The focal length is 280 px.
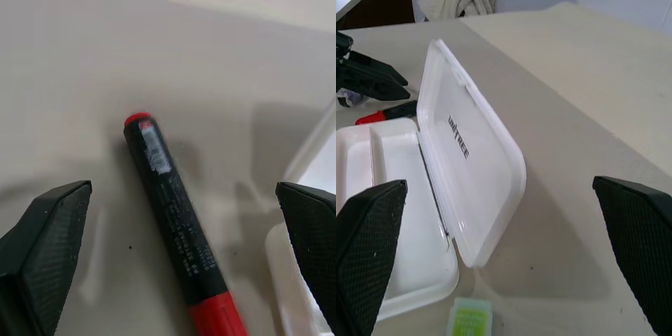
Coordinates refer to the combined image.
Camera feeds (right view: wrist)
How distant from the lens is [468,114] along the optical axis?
7.49 inches

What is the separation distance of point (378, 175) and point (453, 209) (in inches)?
3.85

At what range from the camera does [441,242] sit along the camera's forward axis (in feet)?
0.685

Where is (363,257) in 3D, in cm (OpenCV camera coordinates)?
(-3.3, 2.1, 6.3)

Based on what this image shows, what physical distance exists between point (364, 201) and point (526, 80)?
39.2cm

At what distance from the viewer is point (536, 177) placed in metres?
0.274

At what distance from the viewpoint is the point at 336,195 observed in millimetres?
231

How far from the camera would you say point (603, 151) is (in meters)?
0.311

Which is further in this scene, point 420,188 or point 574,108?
point 574,108

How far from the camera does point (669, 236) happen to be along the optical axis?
0.068 meters

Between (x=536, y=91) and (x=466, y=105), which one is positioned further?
(x=536, y=91)

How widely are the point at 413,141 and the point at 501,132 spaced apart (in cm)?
18.2

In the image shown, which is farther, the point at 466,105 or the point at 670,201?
the point at 466,105

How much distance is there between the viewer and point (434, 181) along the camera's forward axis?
0.769 ft

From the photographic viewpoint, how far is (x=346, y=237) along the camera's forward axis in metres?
0.059

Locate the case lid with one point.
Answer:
(469,161)

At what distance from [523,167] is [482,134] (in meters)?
0.048

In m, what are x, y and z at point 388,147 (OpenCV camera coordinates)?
(-0.122, -0.022, 0.282)
